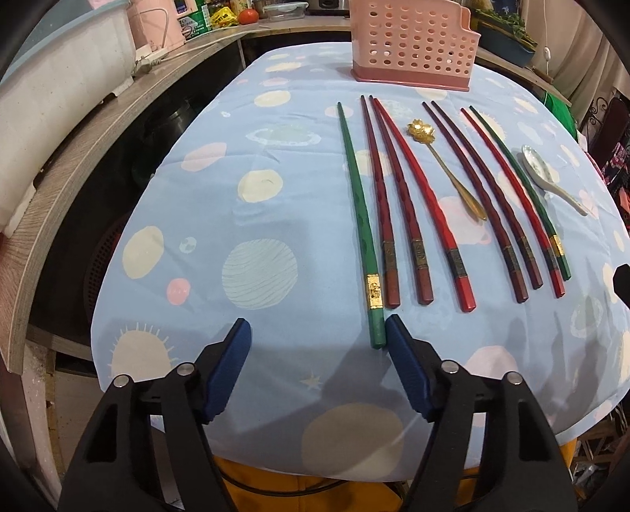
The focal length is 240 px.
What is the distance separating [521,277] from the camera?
11.8 centimetres

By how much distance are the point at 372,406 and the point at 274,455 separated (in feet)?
0.189

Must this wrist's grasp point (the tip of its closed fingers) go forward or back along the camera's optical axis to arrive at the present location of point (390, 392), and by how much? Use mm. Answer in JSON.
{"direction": "back", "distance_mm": 26}

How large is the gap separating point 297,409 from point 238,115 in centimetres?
28.3

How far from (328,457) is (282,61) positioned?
1.721ft

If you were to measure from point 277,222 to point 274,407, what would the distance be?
0.369 ft

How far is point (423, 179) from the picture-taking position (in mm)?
164

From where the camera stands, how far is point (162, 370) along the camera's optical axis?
0.376 ft

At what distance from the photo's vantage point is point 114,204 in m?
0.435

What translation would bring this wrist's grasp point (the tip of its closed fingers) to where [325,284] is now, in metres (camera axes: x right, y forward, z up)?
(0.006, 0.004, 0.019)

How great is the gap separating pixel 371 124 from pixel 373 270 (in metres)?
0.155

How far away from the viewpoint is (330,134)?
201 mm

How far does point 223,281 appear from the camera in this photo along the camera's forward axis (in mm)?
140

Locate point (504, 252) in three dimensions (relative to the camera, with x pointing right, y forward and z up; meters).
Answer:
(0.132, 0.131, 0.002)

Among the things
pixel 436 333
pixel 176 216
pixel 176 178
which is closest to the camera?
pixel 436 333

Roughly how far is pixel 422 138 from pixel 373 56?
153 millimetres

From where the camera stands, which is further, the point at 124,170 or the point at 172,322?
the point at 124,170

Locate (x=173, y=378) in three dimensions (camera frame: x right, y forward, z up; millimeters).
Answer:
(-49, 65, -43)

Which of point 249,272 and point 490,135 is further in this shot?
point 490,135

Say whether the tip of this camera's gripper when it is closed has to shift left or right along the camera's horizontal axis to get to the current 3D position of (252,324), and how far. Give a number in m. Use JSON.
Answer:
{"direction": "left", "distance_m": 0.035}

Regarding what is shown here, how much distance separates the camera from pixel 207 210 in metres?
0.168

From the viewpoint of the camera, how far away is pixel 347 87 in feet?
0.824

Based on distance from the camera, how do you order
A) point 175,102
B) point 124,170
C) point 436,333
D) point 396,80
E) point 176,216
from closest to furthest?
point 436,333 < point 176,216 < point 396,80 < point 175,102 < point 124,170

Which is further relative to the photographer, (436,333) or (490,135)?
(490,135)

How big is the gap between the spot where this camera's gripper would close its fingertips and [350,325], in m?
0.020

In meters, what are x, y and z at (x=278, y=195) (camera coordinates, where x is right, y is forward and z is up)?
(-0.027, 0.168, 0.043)

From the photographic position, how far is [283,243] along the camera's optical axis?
0.490 feet
